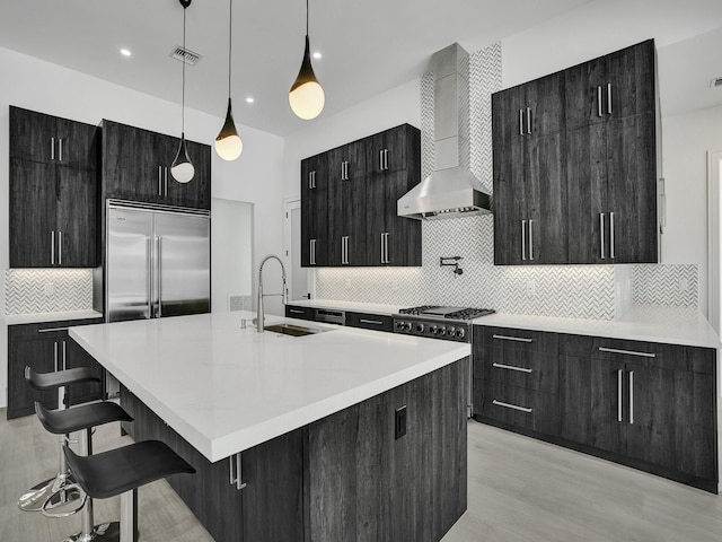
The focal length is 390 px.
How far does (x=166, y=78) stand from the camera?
4234 mm

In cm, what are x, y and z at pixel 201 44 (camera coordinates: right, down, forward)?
(-148, -210, 362)

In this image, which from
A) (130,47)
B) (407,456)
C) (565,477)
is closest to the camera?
(407,456)

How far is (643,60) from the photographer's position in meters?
2.63

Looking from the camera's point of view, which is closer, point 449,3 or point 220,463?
point 220,463

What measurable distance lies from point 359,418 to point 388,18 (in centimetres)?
325

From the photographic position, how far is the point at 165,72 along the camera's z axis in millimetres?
4113

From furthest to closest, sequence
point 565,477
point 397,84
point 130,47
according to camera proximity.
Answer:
point 397,84 > point 130,47 > point 565,477

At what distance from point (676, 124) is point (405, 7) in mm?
3351

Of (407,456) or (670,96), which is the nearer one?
(407,456)

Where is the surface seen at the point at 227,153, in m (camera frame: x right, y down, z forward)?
(-0.90, -0.79, 2.61)

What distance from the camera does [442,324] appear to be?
3.31 meters

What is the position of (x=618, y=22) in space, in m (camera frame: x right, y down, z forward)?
(2.00, -1.93, 3.01)

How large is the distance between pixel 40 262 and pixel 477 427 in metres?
4.28

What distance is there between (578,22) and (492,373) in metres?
2.95

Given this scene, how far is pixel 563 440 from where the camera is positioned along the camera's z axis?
2.81 m

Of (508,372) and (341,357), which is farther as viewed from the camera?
(508,372)

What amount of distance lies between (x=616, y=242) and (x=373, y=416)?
7.59 feet

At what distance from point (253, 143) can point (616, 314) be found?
199 inches

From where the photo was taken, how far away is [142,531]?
76.6 inches

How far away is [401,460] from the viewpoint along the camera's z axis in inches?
61.8

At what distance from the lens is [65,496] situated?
7.04 feet

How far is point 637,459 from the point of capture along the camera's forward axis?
97.3 inches
